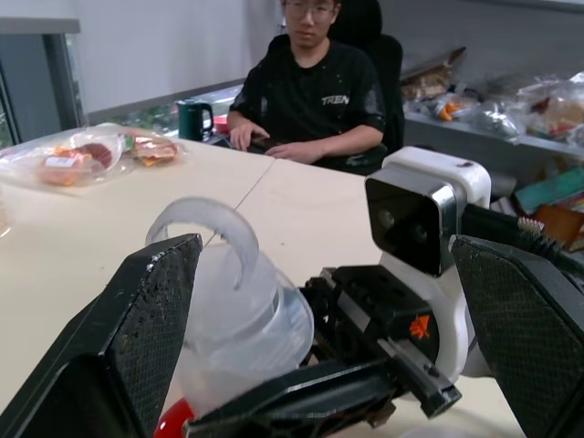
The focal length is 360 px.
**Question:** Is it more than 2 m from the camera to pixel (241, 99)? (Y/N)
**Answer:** N

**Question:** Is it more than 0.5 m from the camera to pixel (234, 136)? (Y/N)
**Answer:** Y

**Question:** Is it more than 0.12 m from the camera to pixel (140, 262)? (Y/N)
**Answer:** N

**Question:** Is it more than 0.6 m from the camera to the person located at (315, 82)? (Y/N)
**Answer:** Y

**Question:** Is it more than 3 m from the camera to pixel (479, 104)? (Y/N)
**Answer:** N

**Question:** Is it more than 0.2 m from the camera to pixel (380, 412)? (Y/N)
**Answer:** N

